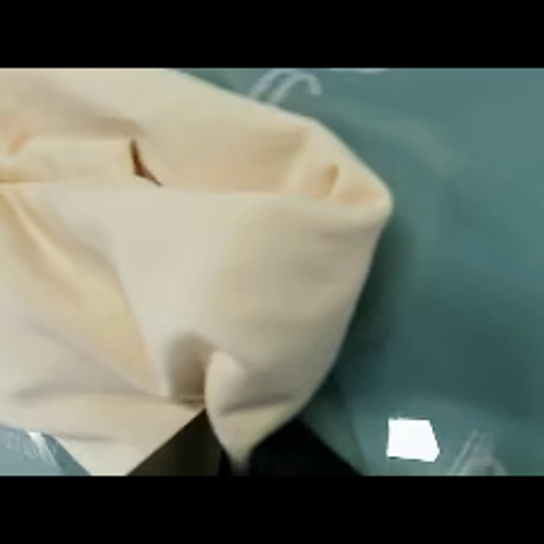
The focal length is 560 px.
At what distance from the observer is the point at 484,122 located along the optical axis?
11.2cm

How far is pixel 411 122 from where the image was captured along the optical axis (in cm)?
12.1

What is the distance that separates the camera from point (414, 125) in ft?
0.397

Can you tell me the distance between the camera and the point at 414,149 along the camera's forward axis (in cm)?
12.3
